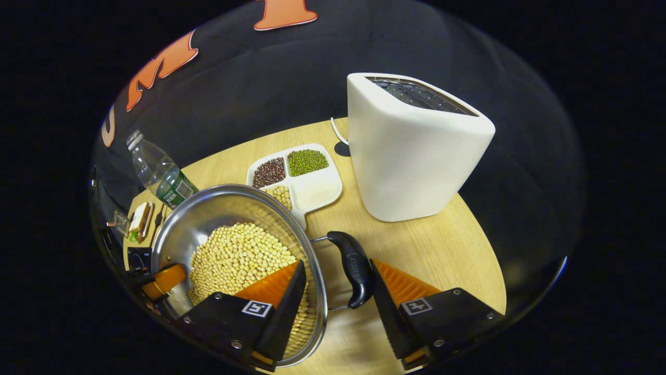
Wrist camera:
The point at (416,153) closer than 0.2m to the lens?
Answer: Yes.
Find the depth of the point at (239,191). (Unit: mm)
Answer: 187mm.
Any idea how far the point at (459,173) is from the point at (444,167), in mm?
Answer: 26mm.
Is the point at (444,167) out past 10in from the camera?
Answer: No.
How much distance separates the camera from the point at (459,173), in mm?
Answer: 134mm.
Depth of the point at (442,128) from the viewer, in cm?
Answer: 9.2cm.
